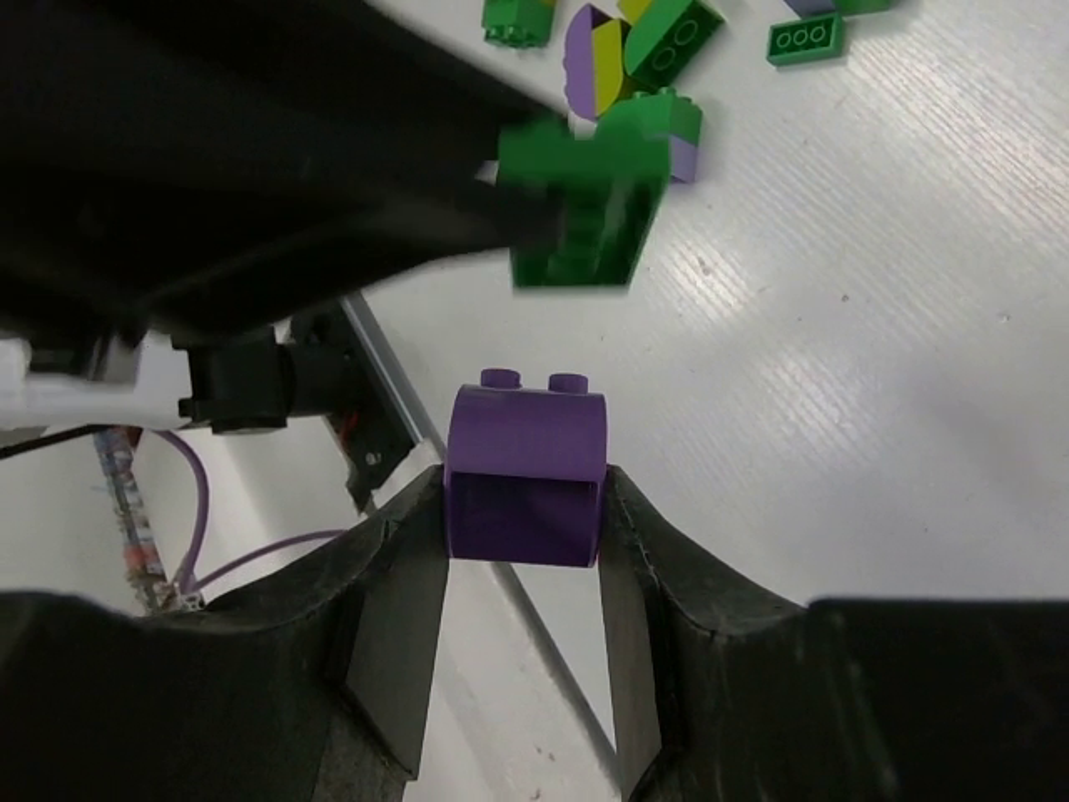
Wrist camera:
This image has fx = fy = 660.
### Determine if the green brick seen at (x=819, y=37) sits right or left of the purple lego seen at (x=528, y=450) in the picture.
right

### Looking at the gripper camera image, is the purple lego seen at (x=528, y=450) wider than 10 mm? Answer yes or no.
yes

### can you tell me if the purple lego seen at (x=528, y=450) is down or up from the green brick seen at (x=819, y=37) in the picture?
down

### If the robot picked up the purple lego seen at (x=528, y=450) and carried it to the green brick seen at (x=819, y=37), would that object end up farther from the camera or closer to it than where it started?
farther

